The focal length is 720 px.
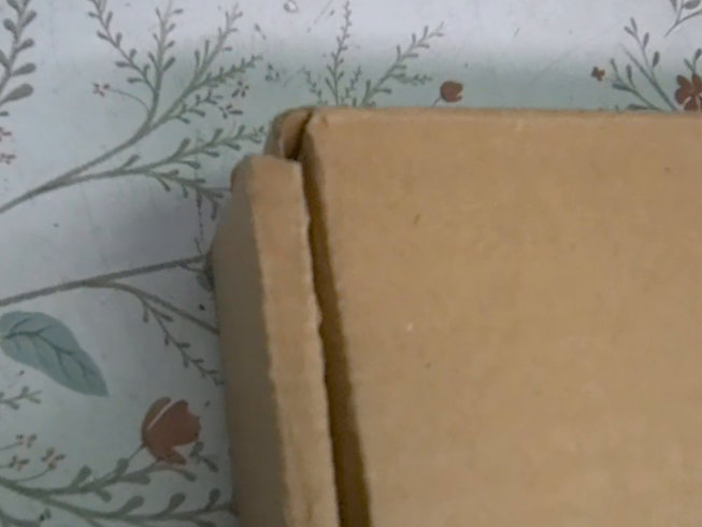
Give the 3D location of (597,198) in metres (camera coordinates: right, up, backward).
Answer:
(0.044, 0.010, -0.133)

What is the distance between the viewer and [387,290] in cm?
11.2

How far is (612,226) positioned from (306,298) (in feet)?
0.194

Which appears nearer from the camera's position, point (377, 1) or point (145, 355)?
point (145, 355)

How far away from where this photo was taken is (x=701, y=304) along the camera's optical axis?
0.134m

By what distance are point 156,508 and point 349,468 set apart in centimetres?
5.3

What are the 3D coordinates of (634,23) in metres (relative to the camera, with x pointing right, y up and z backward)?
(0.081, 0.064, -0.218)

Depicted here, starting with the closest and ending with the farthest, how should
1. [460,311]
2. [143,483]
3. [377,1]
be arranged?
[460,311]
[143,483]
[377,1]

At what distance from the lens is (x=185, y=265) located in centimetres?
15.1

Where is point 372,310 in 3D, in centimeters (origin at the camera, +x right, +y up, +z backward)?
(0.3, -0.7, -11.0)

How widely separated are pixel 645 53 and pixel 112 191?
0.155m

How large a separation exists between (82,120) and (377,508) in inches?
3.87

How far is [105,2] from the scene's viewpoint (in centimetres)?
16.0

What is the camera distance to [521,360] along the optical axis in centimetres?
11.7

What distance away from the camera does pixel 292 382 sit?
0.342ft

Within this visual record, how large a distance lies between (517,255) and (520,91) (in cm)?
8.5

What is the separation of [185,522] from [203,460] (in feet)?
0.038

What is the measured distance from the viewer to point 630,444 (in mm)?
119

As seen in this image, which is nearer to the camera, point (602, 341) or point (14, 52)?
point (602, 341)

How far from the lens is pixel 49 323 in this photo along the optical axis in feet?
0.453

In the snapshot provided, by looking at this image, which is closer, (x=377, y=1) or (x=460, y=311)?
(x=460, y=311)

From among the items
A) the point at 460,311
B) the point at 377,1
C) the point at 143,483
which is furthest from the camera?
the point at 377,1

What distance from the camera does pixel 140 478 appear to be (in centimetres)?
13.6
